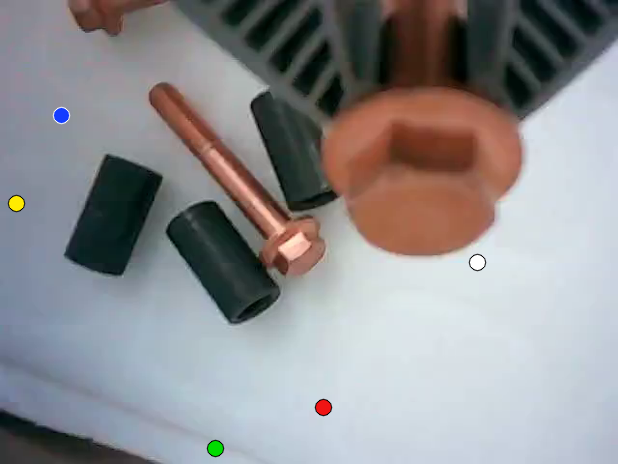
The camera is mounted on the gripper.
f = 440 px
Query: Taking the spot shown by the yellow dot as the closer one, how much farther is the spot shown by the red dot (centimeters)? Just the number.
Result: 4.7
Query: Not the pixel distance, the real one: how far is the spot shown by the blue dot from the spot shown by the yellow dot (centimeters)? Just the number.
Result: 5.4
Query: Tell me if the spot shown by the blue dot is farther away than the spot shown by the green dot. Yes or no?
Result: No
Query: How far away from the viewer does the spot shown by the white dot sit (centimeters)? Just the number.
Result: 28.1
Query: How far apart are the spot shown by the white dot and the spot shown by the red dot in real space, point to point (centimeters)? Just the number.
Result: 13.6
